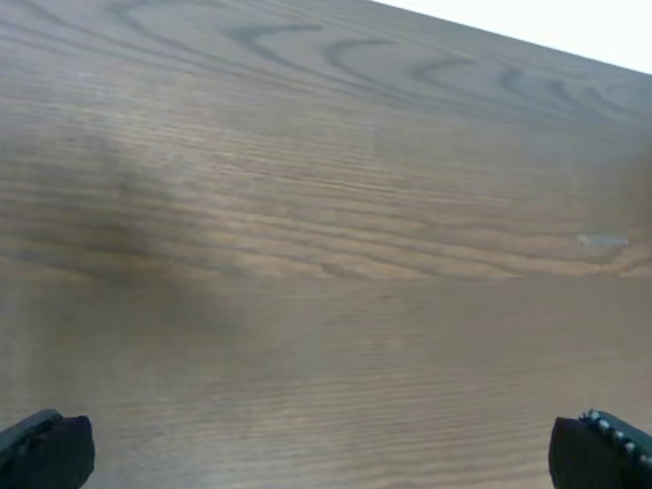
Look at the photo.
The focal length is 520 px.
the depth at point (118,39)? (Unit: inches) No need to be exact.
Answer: 17 in
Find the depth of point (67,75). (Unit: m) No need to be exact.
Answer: 0.39 m
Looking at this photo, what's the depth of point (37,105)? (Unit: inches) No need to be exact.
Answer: 15 in
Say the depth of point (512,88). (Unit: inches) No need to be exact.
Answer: 25 in
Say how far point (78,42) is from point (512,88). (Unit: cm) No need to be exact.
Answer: 48 cm
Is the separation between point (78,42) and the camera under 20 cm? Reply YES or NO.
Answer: NO
